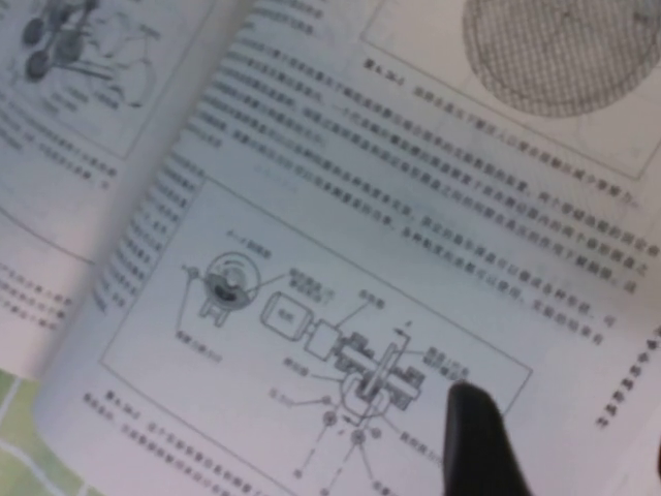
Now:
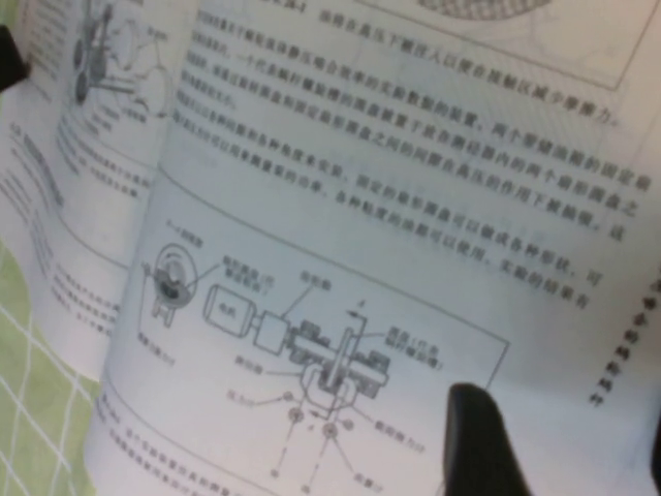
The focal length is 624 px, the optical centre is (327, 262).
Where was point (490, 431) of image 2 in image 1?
on the gripper
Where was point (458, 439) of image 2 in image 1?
on the gripper
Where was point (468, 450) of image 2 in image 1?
on the gripper
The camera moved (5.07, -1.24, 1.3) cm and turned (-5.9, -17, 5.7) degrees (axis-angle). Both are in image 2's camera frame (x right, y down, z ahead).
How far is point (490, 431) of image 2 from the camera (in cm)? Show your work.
Same point in image 1: it moves with the camera, so can't triangulate
Depth ≈ 9.5 cm
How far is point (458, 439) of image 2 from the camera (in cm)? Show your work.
Same point in image 1: it moves with the camera, so can't triangulate
Depth ≈ 9.4 cm
